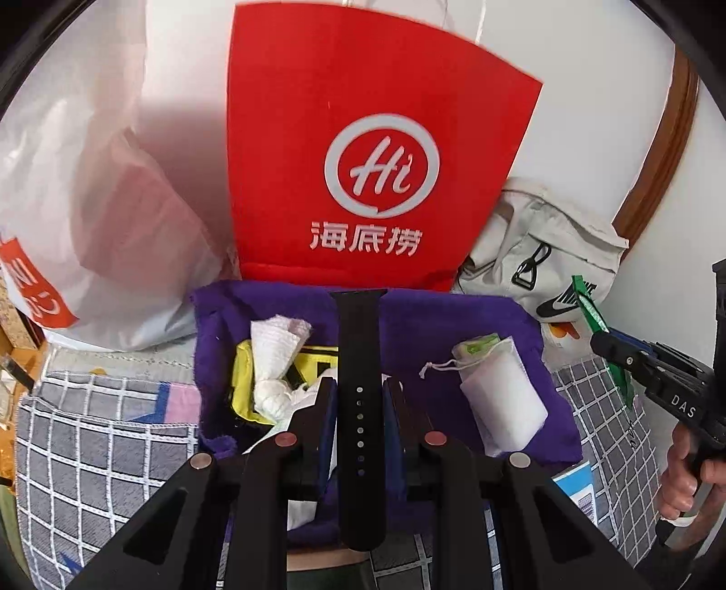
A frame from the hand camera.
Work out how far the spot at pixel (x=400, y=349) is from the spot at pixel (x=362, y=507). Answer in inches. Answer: 7.3
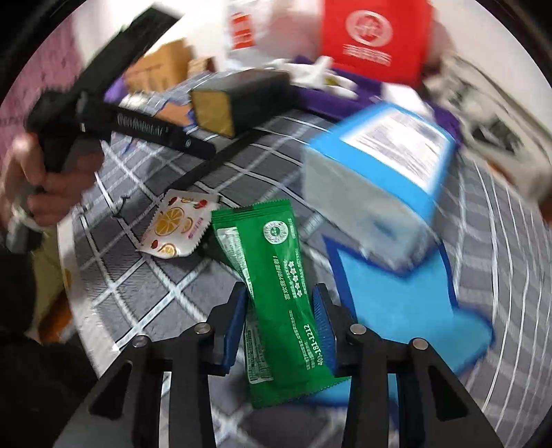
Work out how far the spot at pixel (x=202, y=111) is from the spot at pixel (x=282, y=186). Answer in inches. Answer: 6.1
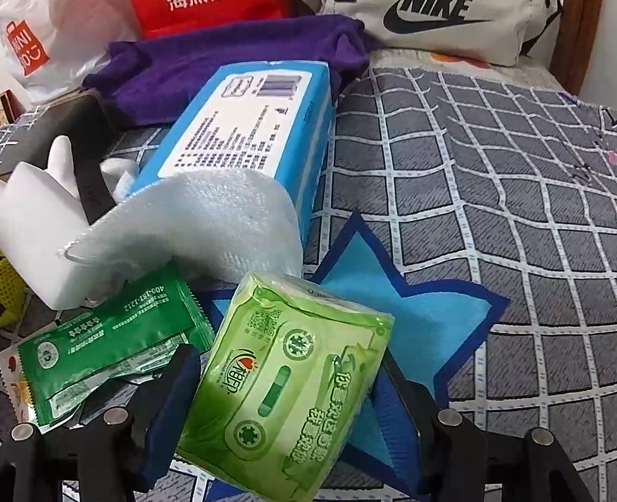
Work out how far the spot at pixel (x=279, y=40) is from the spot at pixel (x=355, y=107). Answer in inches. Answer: 7.6
